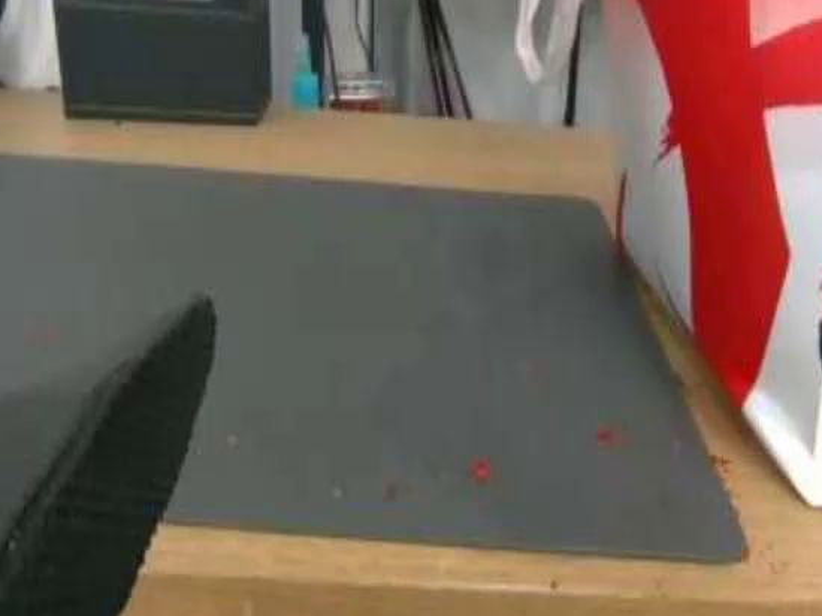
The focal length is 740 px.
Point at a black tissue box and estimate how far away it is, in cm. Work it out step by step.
Position in the image: (142, 59)
Endpoints: (58, 50), (269, 57)
Size in pixels = √((269 - 58)² + (57 - 50)²) = 211 px
Actual size ≈ 21.2 cm
Distance from the camera = focal length · actual size / size in pixels = 740 · 21.2 / 211 = 74.4 cm
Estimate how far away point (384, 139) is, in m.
0.782
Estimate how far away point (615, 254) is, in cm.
55.3
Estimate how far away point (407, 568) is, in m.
0.278
